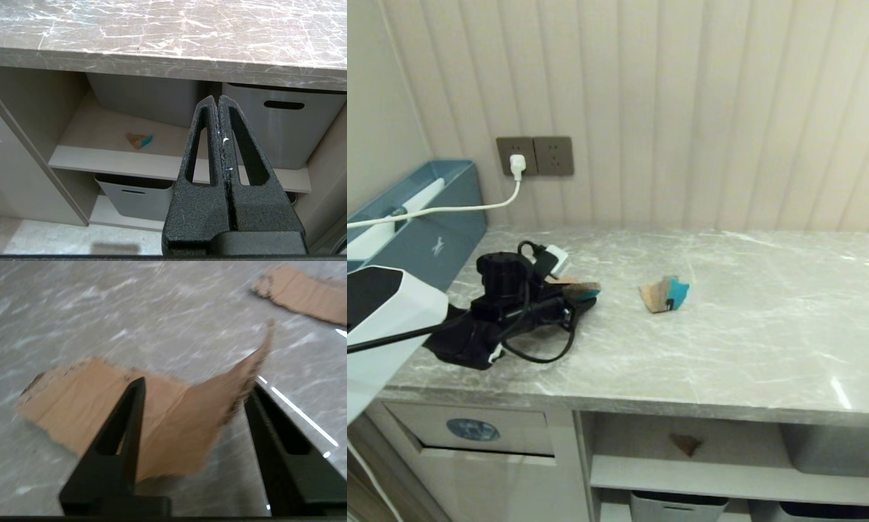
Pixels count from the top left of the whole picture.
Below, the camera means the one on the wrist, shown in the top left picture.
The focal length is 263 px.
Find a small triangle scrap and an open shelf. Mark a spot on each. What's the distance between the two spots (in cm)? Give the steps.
Small triangle scrap: pixel (140, 140), depth: about 78.7 cm
Open shelf: pixel (104, 156), depth: about 75.2 cm
Offset in the image plane: about 10.6 cm
Depth offset = 78.7 - 75.2 = 3.5 cm
Total distance = sqrt(offset in the image plane^2 + depth offset^2) = sqrt(10.6^2 + 3.5^2) = 11.2 cm
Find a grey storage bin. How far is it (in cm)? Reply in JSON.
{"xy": [284, 129], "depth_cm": 58.3}
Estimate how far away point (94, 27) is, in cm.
41.3
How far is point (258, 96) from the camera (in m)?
0.511
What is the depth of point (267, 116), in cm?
55.5
